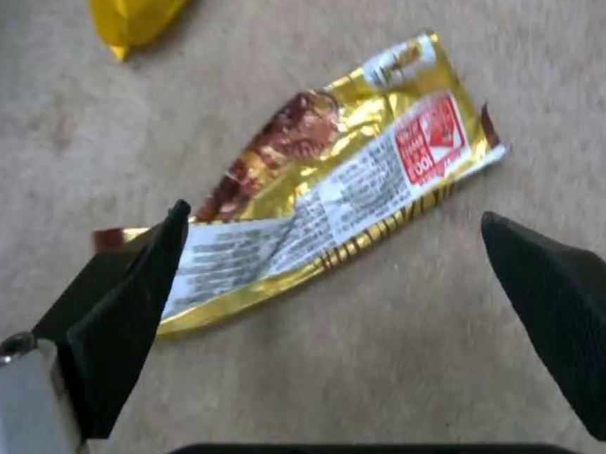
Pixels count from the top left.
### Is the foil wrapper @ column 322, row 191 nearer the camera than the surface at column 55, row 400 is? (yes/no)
no

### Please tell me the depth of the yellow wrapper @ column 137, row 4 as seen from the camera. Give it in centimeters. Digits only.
17.8

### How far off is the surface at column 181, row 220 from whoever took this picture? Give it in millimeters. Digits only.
115

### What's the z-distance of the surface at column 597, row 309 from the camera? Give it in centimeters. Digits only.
7.2

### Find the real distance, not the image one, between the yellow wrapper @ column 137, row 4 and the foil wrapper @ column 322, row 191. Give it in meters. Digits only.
0.121

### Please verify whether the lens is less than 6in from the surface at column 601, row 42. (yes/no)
no

